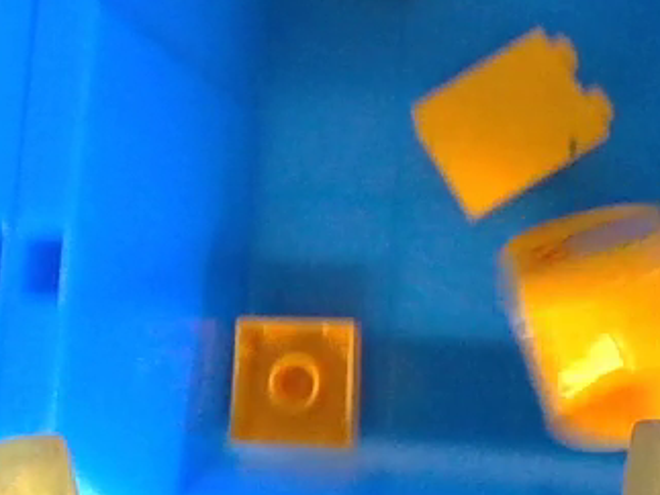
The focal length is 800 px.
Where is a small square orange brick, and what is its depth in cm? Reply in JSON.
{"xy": [295, 367], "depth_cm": 21.0}
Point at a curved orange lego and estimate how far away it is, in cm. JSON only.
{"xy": [630, 336], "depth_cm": 16.0}
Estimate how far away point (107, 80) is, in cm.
14.1
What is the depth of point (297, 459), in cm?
20.7
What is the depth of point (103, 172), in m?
0.140
